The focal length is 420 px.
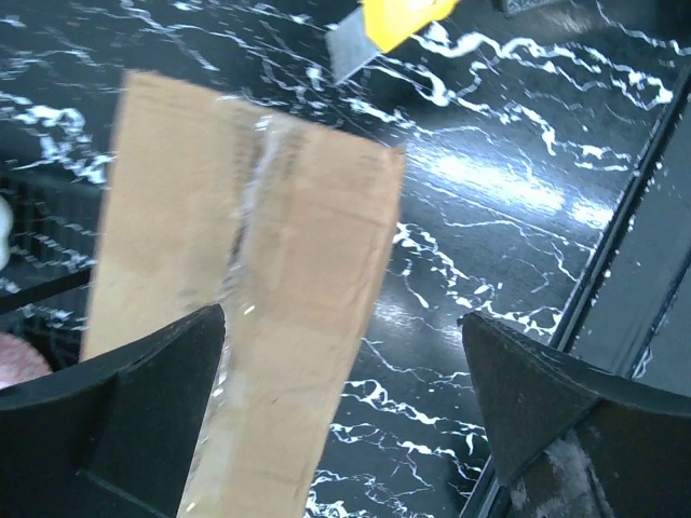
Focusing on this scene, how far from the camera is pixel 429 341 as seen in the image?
0.402 m

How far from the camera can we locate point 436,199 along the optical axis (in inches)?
14.88

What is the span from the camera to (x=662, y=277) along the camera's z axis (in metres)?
0.369

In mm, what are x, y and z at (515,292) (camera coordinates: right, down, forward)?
(155, 28, 386)

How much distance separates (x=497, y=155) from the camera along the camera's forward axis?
36.6 cm

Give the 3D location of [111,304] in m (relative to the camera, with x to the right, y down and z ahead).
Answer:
(-0.130, 0.023, 0.231)

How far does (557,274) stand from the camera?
38.0 cm

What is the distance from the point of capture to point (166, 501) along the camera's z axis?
0.107 metres

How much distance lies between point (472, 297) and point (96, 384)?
0.352 meters

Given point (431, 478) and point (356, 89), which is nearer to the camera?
point (356, 89)

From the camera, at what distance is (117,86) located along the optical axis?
0.387 m

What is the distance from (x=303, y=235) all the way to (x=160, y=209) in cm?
7.7

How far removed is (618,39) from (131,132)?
37.5 centimetres

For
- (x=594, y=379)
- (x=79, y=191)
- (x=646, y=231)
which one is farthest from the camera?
(x=79, y=191)

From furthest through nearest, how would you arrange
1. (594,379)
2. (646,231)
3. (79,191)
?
(79,191) > (646,231) > (594,379)

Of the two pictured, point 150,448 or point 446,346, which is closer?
point 150,448

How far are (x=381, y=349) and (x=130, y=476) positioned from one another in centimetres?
32.9

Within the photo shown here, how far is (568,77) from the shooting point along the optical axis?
350mm

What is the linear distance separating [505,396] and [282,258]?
0.448ft

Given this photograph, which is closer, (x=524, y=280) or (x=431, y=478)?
(x=524, y=280)

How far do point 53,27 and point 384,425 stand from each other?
1.610 ft

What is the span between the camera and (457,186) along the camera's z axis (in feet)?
1.227

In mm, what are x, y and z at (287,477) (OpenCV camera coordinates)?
(-34, 123, 239)
